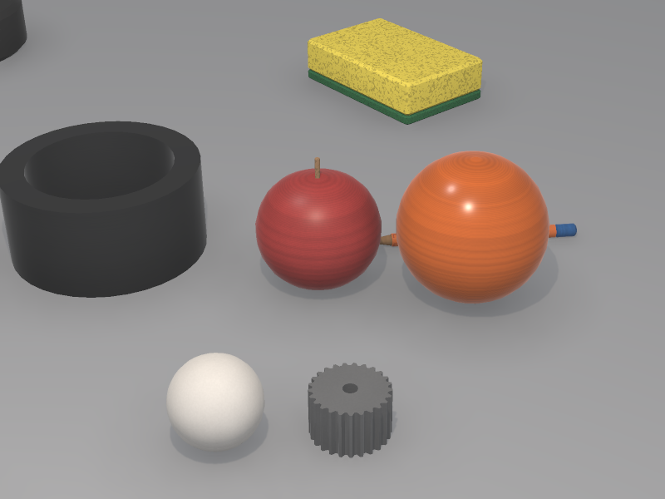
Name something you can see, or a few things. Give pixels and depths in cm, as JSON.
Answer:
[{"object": "ball", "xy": [472, 227], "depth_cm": 51.4}]

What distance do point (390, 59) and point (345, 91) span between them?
1.54 inches

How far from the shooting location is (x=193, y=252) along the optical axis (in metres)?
0.59

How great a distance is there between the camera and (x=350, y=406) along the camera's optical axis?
459 mm

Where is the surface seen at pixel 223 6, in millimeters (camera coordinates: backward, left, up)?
(-932, 89, 197)

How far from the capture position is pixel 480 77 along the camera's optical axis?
760 millimetres

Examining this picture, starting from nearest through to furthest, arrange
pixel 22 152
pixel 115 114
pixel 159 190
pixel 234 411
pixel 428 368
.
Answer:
pixel 234 411, pixel 428 368, pixel 159 190, pixel 22 152, pixel 115 114

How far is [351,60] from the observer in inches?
29.84

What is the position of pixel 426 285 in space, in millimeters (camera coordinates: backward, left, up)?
(-542, -45, -17)

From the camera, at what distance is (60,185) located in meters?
0.62

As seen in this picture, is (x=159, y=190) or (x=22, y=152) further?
(x=22, y=152)

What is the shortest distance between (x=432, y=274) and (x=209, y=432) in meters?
0.14

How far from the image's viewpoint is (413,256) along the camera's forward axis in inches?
21.02

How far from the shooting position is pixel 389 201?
0.65m

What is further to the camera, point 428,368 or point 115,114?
point 115,114

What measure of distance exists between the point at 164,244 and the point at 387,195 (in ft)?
0.48

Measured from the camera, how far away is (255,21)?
901 mm

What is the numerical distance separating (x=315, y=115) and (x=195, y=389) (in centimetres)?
33.6
